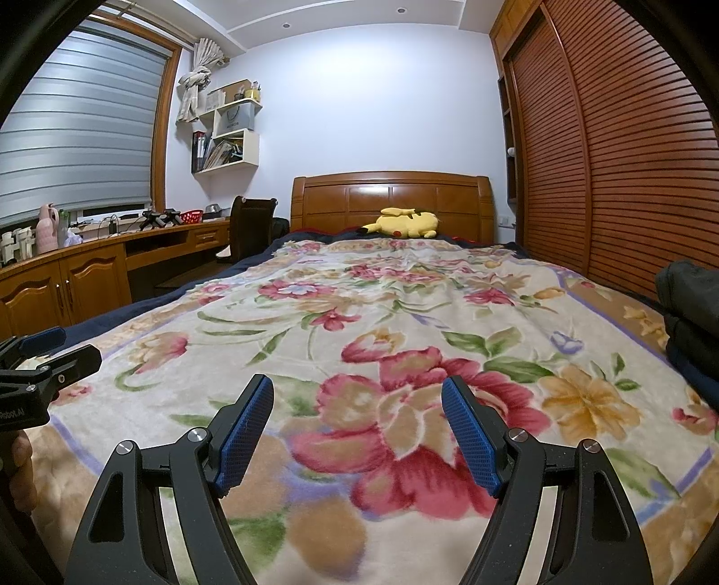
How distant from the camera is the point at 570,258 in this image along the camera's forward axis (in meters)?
0.65

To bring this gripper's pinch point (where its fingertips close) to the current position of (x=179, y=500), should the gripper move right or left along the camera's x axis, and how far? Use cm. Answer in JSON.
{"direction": "left", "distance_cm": 4.4}

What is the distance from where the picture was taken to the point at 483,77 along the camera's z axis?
3.570 ft

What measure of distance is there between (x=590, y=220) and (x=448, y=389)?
29.75 inches

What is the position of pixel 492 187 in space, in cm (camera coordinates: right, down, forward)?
(72.3, -60.5, 130.8)

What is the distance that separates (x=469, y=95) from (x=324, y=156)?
0.93 meters

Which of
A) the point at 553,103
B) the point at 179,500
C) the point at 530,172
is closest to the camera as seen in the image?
the point at 179,500

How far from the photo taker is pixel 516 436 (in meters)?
0.07

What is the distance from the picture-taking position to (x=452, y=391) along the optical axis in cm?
10.0

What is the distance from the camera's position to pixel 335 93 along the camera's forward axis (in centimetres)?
134.4

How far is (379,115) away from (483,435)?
65.72 inches

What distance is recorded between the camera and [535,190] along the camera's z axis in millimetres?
830

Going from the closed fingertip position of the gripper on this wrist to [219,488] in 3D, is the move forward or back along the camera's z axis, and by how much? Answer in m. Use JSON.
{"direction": "back", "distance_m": 0.074}

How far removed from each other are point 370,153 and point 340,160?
177 mm

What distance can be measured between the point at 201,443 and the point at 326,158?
1666mm

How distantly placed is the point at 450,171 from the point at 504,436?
1540mm

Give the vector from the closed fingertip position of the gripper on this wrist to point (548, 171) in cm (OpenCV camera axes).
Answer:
(64.1, -47.1, 58.4)

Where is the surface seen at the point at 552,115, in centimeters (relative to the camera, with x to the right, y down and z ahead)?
(63.5, -60.1, 59.5)

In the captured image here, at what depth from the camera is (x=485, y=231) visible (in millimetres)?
1372

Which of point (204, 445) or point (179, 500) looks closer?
point (179, 500)

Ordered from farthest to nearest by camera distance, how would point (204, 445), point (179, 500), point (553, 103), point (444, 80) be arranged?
point (444, 80)
point (553, 103)
point (204, 445)
point (179, 500)

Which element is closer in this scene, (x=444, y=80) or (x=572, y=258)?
(x=572, y=258)

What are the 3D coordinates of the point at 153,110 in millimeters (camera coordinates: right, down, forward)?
(-1524, -1405, 1282)

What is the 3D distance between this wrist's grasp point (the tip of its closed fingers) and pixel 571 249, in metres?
0.83

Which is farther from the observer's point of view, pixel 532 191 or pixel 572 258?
pixel 532 191

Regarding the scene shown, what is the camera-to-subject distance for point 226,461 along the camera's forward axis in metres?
0.06

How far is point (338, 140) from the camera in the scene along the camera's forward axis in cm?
143.7
